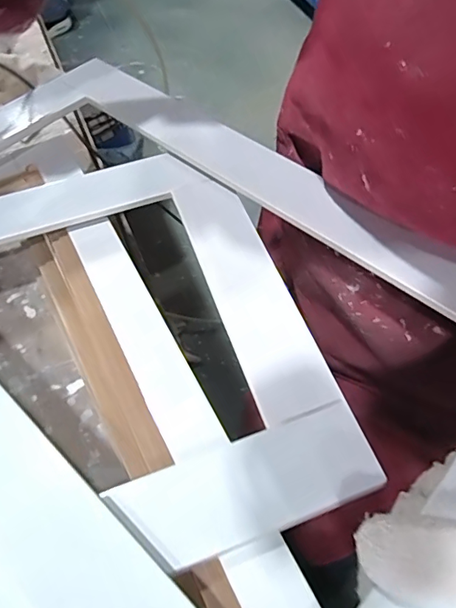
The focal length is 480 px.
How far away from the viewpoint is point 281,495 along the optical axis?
21.0cm

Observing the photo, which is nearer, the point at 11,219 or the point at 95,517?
the point at 95,517

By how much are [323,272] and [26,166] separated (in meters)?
0.238

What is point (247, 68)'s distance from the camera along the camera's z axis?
7.310ft

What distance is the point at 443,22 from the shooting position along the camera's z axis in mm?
137

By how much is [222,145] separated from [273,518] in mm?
238

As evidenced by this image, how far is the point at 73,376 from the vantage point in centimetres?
32.1

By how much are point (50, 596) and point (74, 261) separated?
7.33 inches

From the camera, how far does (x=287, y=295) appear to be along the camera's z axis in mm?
275

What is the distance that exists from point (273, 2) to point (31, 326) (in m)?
2.404

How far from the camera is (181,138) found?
0.335 meters

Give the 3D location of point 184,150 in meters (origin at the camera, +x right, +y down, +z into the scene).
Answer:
(-0.028, -0.109, 0.331)

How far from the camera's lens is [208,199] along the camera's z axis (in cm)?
31.8

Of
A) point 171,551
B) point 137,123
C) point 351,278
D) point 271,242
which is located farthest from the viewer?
point 271,242

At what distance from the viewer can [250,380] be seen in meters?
0.247

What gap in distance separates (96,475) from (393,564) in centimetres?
17.5

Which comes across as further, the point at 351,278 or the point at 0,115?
the point at 0,115

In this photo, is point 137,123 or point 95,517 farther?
point 137,123

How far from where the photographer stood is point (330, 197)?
0.965ft

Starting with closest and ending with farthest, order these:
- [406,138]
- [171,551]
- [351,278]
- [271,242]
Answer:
[406,138], [171,551], [351,278], [271,242]

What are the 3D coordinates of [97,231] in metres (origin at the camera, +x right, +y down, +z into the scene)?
(-0.085, -0.051, 0.326)

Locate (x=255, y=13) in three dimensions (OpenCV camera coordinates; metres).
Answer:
(0.142, -1.384, 2.208)

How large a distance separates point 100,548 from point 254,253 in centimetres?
17.2
